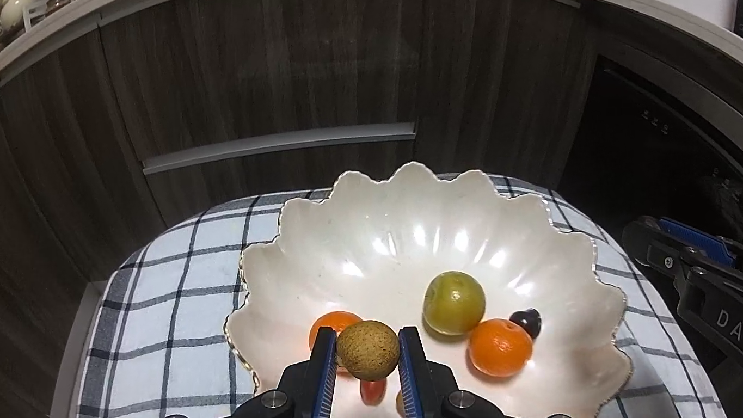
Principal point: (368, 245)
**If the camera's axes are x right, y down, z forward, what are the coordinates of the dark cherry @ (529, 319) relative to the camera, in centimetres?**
(12.5, 5.2, 23.3)

